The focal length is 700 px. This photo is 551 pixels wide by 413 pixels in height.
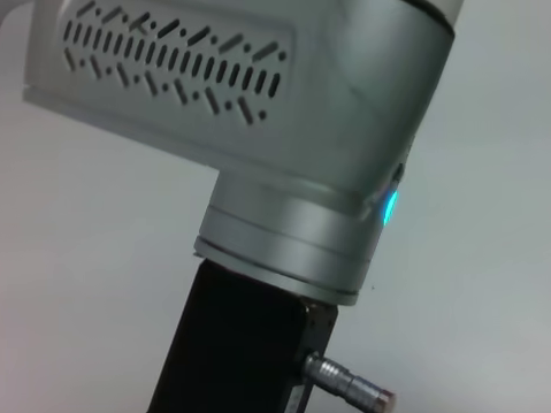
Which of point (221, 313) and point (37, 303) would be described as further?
point (37, 303)

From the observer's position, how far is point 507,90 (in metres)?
0.641

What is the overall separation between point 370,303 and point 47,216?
0.977ft

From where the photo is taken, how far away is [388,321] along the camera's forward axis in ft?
1.730

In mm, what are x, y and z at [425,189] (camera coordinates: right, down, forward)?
(126, -15, 592)

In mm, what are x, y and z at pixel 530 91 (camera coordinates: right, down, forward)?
(230, -104, 636)

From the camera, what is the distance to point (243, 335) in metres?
0.235

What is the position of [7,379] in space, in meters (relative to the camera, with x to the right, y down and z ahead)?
(-0.204, 0.132, 0.546)

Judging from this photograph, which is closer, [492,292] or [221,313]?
[221,313]

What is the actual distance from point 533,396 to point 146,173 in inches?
14.53

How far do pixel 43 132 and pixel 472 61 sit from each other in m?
0.420

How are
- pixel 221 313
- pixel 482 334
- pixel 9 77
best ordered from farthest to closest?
pixel 9 77 > pixel 482 334 > pixel 221 313

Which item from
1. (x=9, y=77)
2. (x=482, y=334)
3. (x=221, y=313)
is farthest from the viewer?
(x=9, y=77)

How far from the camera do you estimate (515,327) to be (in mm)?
511

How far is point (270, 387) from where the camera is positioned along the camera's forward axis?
0.232 metres

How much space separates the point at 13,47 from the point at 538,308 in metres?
0.597

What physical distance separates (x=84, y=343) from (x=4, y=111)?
290 millimetres

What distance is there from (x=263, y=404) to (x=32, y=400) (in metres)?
0.357

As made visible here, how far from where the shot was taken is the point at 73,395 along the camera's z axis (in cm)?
53.1

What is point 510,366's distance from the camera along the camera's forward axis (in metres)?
0.495

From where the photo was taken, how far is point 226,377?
0.239 m

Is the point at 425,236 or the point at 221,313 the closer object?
the point at 221,313

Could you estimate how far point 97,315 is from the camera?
1.859 feet
